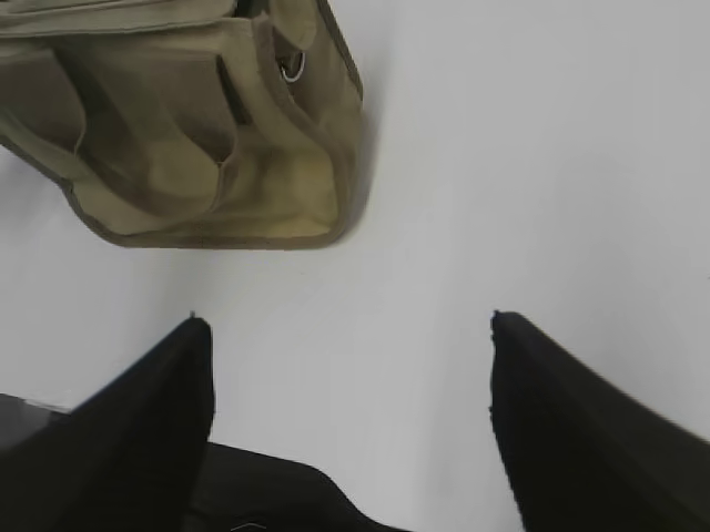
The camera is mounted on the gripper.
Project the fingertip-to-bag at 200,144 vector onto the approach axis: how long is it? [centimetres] 25.8 cm along the approach axis.
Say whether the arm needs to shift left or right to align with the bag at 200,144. My answer: left.
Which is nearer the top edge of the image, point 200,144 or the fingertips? Point 200,144 is nearer the top of the image than the fingertips.
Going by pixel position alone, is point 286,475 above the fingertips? No.
